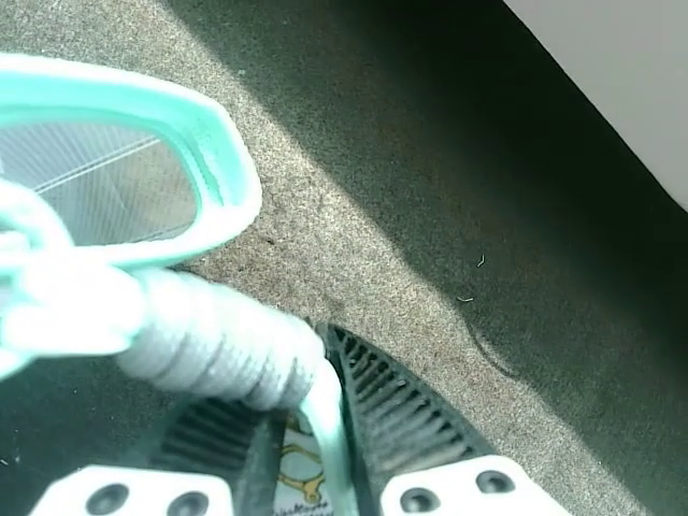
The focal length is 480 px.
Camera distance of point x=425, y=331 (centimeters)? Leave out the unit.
28.7
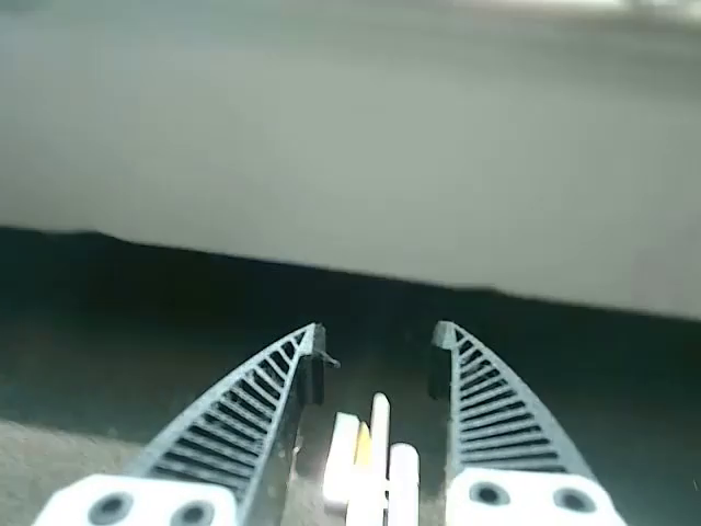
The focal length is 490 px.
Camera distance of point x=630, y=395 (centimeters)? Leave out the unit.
42.1
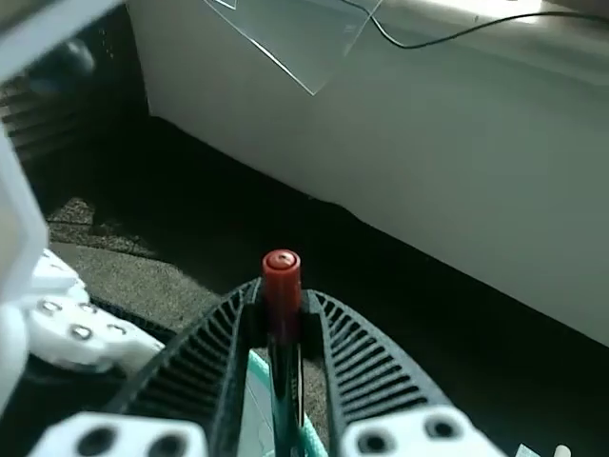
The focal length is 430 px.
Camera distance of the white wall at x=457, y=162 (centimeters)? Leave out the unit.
38.0
